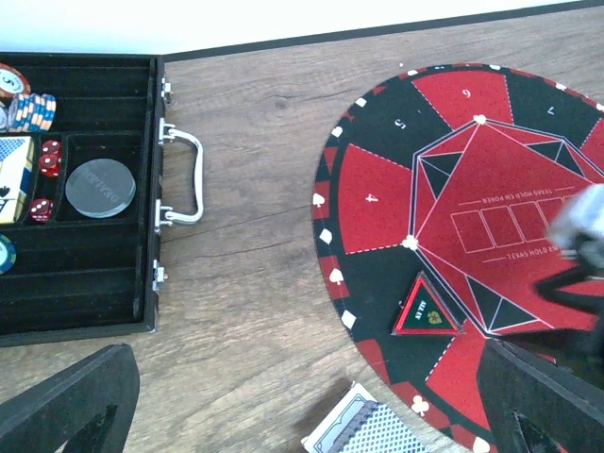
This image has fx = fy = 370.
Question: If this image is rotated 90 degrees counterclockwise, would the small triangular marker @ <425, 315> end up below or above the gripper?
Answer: above

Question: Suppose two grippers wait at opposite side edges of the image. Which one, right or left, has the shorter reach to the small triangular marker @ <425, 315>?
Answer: right

